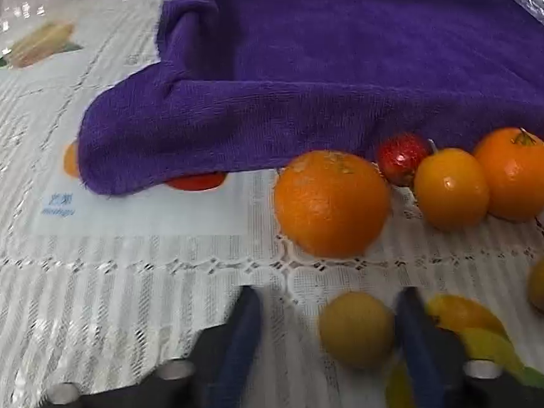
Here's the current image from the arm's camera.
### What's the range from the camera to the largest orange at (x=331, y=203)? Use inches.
4.9

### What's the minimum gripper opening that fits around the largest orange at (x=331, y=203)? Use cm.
4.2

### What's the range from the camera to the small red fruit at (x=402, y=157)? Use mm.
162

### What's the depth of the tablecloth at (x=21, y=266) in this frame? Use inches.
4.6

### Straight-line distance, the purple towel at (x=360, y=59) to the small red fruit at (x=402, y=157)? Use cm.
10.0

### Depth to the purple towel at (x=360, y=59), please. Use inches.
9.2

